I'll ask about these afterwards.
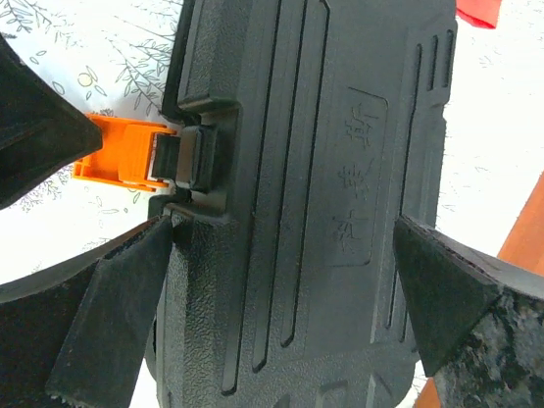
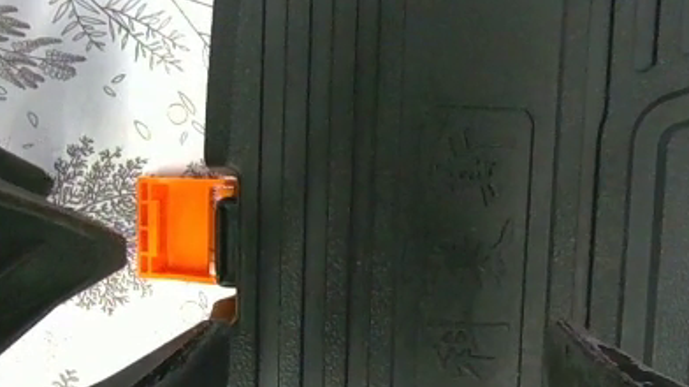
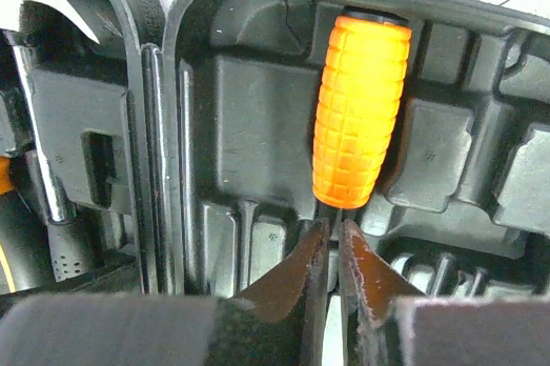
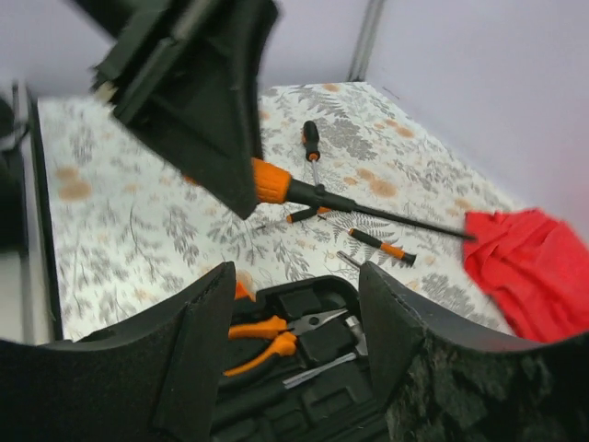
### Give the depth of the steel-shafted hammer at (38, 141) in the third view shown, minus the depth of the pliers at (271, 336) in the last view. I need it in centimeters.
-19 centimetres

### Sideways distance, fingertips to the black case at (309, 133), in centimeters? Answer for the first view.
1 centimetre right

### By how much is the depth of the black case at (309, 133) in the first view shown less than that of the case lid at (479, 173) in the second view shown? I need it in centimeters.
3 centimetres

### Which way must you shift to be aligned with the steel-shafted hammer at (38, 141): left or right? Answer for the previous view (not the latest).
left

